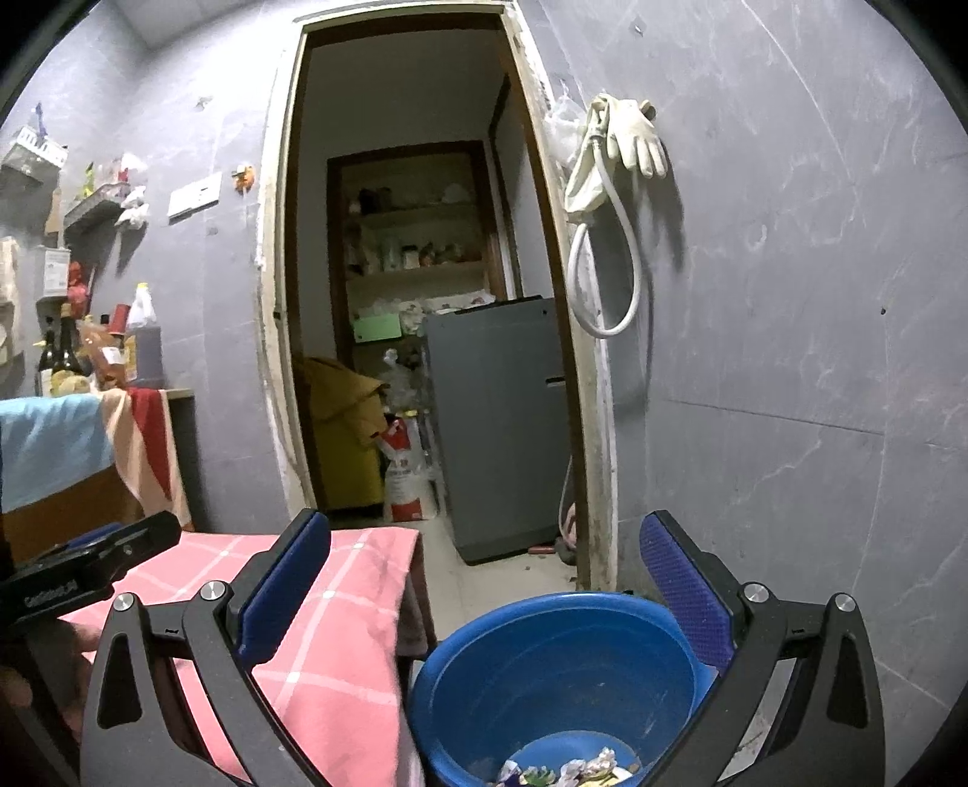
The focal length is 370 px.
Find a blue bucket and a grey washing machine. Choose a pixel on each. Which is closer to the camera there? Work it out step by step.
Blue bucket: pixel (556, 678), depth ≈ 37.2 cm
Grey washing machine: pixel (492, 362), depth ≈ 116.5 cm
Compare the depths: 37.2 < 116.5
Answer: blue bucket
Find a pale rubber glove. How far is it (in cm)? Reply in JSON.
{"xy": [633, 137], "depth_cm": 50.8}
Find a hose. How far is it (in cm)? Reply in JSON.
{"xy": [630, 236], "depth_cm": 66.3}
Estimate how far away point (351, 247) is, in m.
1.905
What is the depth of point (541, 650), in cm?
37.3
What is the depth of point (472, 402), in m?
1.158
